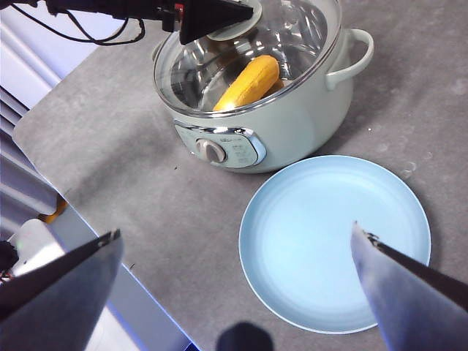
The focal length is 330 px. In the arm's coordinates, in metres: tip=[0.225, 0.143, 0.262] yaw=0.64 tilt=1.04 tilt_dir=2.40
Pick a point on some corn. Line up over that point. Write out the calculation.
Corn: pixel (248, 82)
Spot straight below the gripper: (312, 347)
Offset right in the picture ≈ -0.035 m
Offset up in the picture ≈ 0.299 m
Picture right, in the arm's axes = (cos(yaw), sin(yaw)) = (cos(0.64), sin(0.64)) = (0.802, 0.597)
Picture up, in the arm's axes = (-sin(yaw), cos(yaw)) = (-0.597, 0.802)
Move = offset right × picture right + offset up × picture up = -0.035 × (0.802, 0.597) + 0.299 × (-0.597, 0.802) = (-0.207, 0.219) m
Target = tip + move = (0.225, 0.143) + (-0.207, 0.219) = (0.018, 0.362) m
Length of the move = √((-0.207)² + 0.219²) = 0.301 m
Lined up already (within 0.02 m)? 0.301 ≥ 0.02, so no
